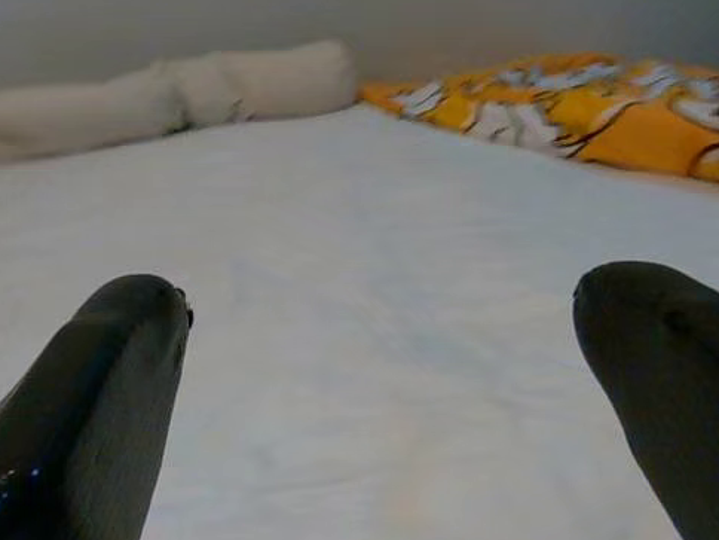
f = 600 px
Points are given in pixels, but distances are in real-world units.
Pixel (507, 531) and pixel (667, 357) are 23.9 cm apart.
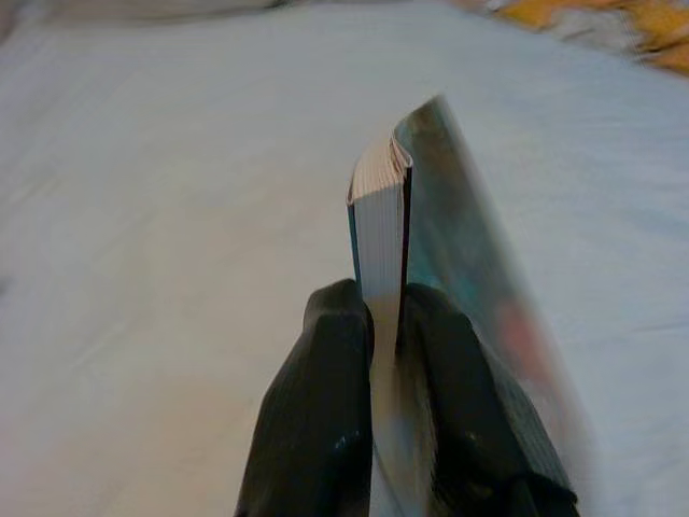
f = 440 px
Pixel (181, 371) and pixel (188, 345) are 2.3 cm apart.
